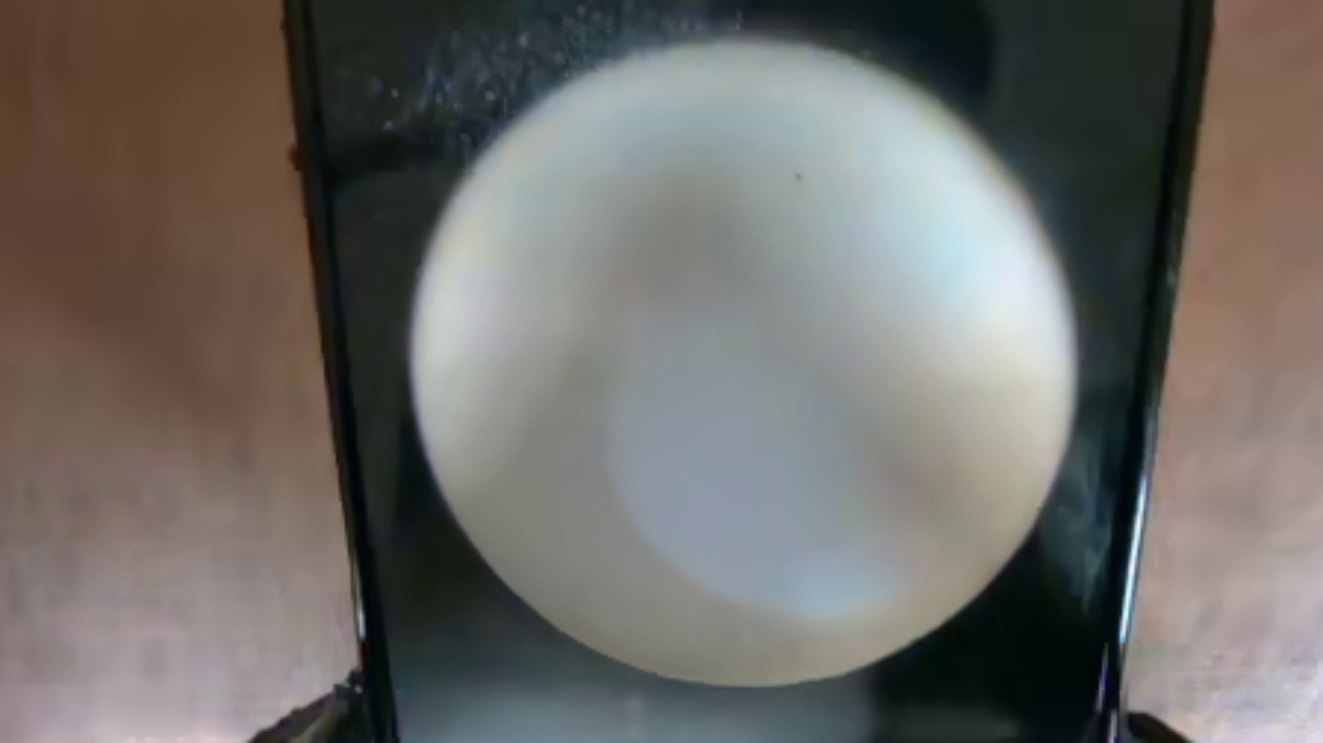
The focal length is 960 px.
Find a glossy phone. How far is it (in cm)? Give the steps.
Location: (752, 420)
Opposite edges: (337, 418), (1153, 418)
Apparent span = 1153 − 337 = 816 px
True span ≈ 7.6 cm
Distance from the camera = focal length × true span / apparent span = 960 × 7.6 / 816 = 8.9 cm
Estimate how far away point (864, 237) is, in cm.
8.2
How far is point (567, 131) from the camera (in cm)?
8.2
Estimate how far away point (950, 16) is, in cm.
7.8
